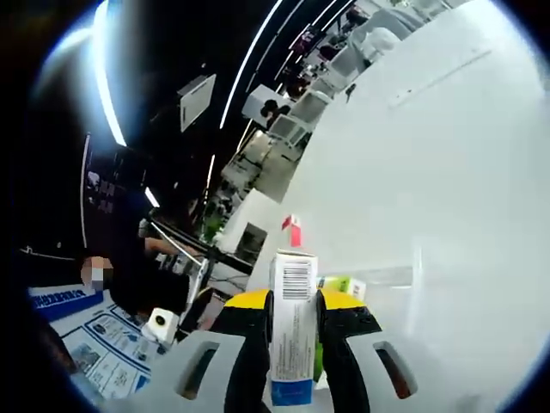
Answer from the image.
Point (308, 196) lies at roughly 47.1 cm from the camera.
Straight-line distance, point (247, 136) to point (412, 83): 532.9 cm.
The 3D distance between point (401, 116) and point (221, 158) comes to 529.0 cm.
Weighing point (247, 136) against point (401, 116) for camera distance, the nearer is point (401, 116).
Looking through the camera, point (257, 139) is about 505.9 cm away.
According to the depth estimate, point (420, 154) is 19.5 cm from the camera.
